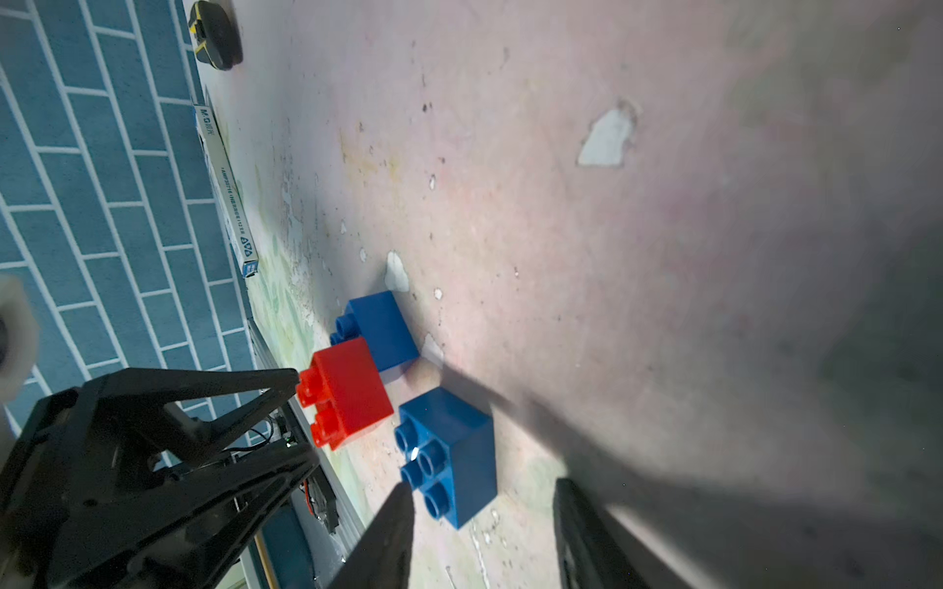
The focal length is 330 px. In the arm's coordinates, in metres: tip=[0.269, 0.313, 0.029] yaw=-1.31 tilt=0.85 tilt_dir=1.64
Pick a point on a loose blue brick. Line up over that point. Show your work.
Loose blue brick: at (448, 454)
Where the gripper would land: (516, 458)
Gap right in the picture ≈ -0.010 m
Gap up in the picture ≈ 0.005 m
Picture right, in the arm's axes = (cos(yaw), sin(yaw)) = (cos(-1.31), sin(-1.31)) = (0.258, -0.966)
Picture up, in the arm's axes = (-sin(yaw), cos(yaw)) = (0.966, 0.258)
Move = gap right × picture right + gap up × picture up = -0.010 × (0.258, -0.966) + 0.005 × (0.966, 0.258) = (0.002, 0.011) m
Target = tip + move = (0.269, 0.313) + (0.002, 0.011) = (0.271, 0.324) m
Length of the move = √(0.002² + 0.011²) = 0.011 m
Lined up to begin with (within 0.02 m)? 0.011 < 0.02, so yes
